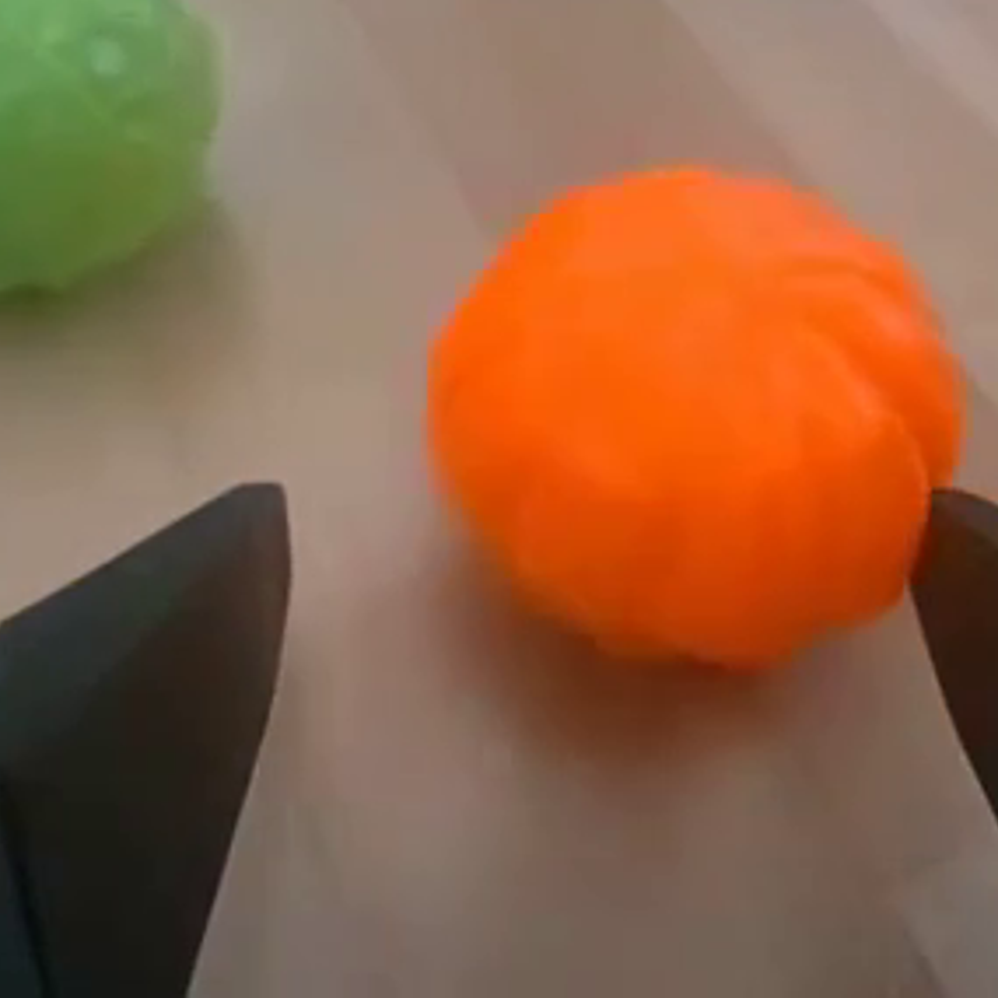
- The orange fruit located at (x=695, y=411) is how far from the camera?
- Roughly 9.8 centimeters.
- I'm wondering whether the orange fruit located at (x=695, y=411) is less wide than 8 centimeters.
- Yep.
